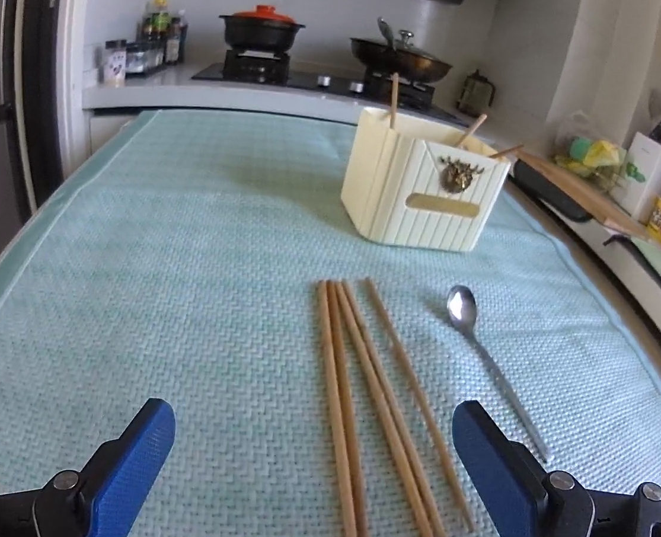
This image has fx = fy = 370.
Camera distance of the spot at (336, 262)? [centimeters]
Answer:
35.8
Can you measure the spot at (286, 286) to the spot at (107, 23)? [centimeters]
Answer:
90.0
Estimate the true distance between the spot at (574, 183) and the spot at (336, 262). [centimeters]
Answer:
66.0
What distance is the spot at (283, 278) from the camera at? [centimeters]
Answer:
32.1
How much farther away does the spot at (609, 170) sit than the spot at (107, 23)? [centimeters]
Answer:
17.1
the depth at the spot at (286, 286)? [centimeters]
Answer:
31.3
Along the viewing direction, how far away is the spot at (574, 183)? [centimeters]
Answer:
67.8
